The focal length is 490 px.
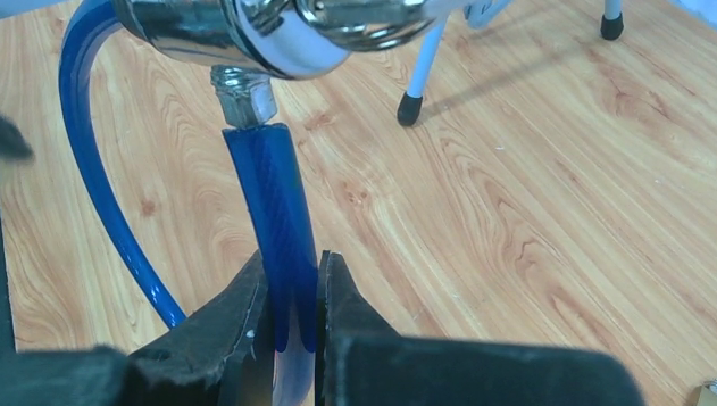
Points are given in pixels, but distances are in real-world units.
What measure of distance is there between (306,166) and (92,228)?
182 millimetres

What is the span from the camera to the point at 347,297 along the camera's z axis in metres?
0.104

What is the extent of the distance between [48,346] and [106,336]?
4.0cm

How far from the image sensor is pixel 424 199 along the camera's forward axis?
1.318ft

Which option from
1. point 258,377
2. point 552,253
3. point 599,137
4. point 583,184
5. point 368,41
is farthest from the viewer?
point 599,137

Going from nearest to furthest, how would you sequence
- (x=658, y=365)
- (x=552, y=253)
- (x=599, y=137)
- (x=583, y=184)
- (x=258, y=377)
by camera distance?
1. (x=258, y=377)
2. (x=658, y=365)
3. (x=552, y=253)
4. (x=583, y=184)
5. (x=599, y=137)

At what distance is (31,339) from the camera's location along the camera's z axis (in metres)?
0.319

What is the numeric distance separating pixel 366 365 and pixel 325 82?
1.524 ft

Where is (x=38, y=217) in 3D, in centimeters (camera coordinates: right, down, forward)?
(-26.4, 1.2, 37.6)

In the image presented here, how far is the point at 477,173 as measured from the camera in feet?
1.375

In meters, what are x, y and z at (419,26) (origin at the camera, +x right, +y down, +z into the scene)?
(0.009, -0.025, 0.071)

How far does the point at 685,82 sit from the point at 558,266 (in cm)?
25.9

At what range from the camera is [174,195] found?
39.5 centimetres

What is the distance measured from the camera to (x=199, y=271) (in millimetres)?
356

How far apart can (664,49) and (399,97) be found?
0.912 feet

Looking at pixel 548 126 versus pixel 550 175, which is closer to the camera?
pixel 550 175

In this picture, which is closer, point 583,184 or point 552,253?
point 552,253

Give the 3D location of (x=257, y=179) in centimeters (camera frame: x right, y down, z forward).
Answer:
(-2.0, -0.5, 9.4)

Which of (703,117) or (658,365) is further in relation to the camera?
(703,117)

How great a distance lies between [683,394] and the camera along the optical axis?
323 millimetres

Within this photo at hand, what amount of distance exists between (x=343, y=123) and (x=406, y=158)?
68 millimetres

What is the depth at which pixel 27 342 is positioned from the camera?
318 millimetres

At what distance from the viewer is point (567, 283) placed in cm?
36.4
